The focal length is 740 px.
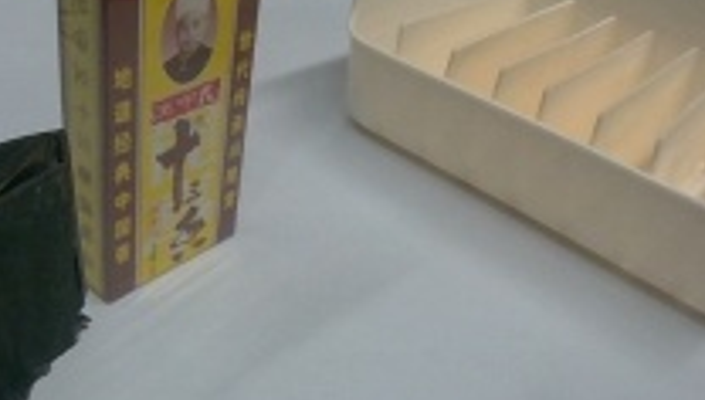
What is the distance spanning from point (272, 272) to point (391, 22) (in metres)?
0.165

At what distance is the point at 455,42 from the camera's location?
0.377 metres

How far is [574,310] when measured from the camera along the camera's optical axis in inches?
11.39

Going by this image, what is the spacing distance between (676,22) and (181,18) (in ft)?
0.894

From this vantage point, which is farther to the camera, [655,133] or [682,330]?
[655,133]

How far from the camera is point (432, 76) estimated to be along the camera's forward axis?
31.7cm

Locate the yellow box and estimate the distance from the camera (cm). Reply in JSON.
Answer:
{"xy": [157, 100], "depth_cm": 22.5}

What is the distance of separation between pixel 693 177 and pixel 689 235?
0.100m

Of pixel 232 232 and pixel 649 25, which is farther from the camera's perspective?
pixel 649 25

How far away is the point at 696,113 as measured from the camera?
0.323 metres

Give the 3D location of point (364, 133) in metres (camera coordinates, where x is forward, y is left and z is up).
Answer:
(0.377, -0.006, 0.034)

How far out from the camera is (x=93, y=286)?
25.7 cm

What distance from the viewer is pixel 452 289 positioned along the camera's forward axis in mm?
289

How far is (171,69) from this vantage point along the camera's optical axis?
8.79 inches

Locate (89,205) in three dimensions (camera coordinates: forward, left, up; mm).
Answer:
(238, 84, -1)

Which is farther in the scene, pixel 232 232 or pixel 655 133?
pixel 655 133

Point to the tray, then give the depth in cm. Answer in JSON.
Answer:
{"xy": [564, 167], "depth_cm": 29.5}

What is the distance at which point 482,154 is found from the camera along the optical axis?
319 mm

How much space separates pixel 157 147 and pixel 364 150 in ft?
0.475
